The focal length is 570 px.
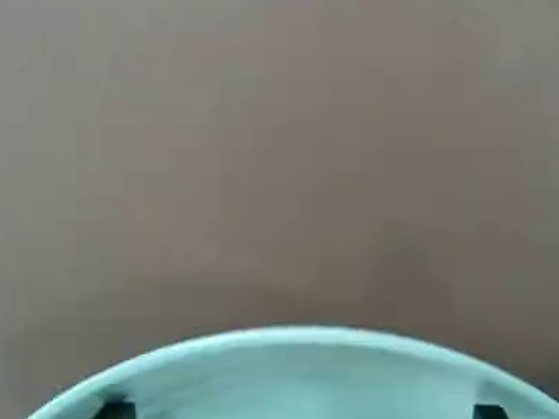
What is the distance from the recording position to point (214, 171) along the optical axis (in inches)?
5.70

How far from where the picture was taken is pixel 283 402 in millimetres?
146

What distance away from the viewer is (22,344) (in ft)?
0.516

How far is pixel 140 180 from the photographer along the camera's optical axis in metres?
0.146

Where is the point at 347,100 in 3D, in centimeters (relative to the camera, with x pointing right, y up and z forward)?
(1.7, 2.6, 13.9)

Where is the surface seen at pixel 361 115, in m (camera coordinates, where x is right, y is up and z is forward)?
(0.020, 0.023, 0.139)

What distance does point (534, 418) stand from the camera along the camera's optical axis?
125 mm

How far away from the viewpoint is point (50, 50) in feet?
0.465

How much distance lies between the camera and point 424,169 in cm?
14.1

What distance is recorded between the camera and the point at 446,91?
0.137 metres

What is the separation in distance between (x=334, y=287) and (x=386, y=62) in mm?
58

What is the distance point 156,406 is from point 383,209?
0.248 ft

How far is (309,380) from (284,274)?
0.028 m

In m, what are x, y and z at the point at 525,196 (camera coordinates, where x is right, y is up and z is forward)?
(0.063, 0.003, 0.140)

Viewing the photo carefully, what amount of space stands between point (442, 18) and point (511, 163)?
4.0 centimetres

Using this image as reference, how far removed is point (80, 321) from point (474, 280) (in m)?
0.104

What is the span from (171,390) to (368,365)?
0.161 ft

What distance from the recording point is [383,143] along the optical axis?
140 millimetres
